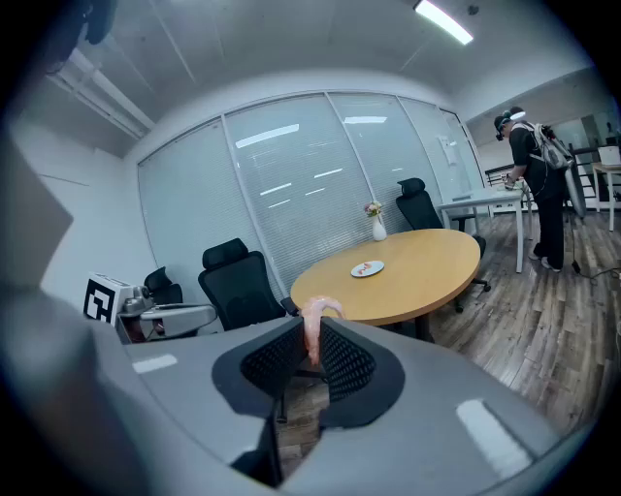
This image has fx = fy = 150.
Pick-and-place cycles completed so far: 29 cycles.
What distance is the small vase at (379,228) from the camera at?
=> approximately 106.9cm
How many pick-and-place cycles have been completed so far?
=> A total of 29 cycles have been completed so far.
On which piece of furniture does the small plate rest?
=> The small plate rests on the wooden table with the rounded top.
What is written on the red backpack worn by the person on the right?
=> The backpack worn by the person is not red but a light greyish colour, and no writing can be made out on it.
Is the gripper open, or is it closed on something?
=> The gripper is closed on a pinkish object held between its fingertips.
